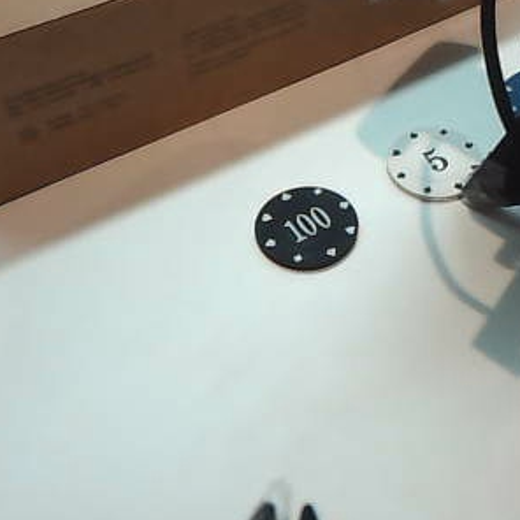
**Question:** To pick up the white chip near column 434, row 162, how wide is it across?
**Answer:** About 1.3 inches across.

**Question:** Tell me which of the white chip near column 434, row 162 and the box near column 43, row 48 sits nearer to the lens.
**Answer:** It's the box.

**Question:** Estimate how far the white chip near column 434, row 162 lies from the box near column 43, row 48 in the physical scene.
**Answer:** I get 5.8 inches.

